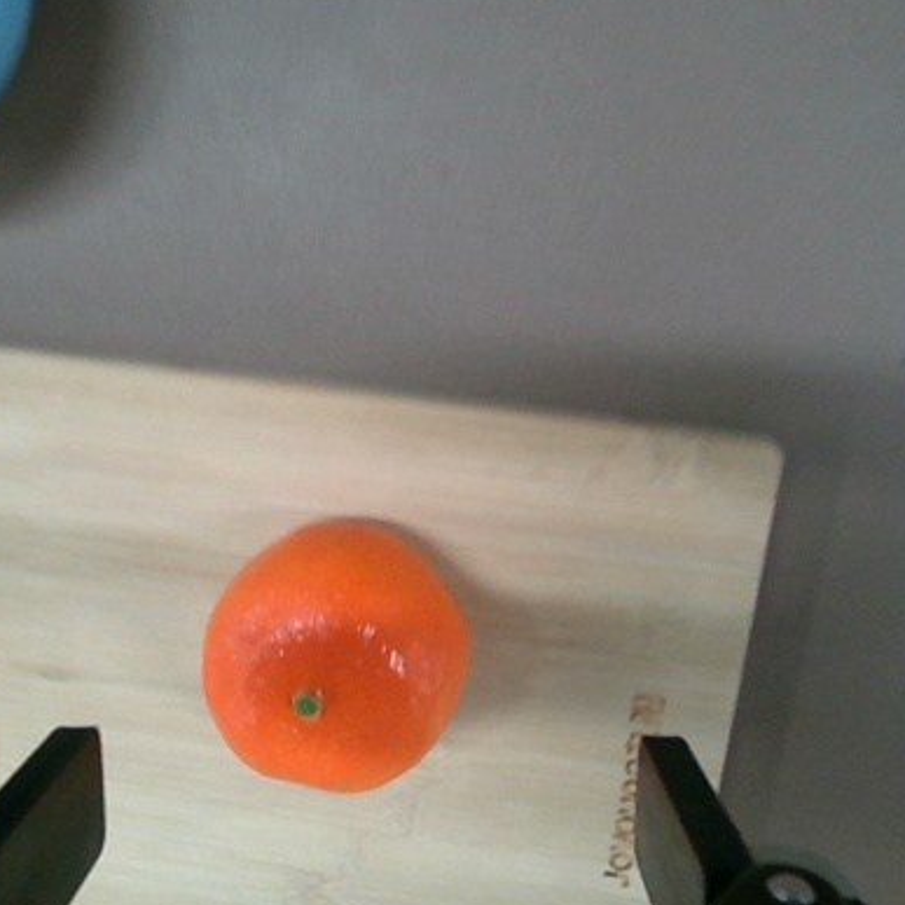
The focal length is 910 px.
Seen from the gripper's frame, the fingertips reach the orange by moving 14 mm left, 2 mm up and 74 mm forward.
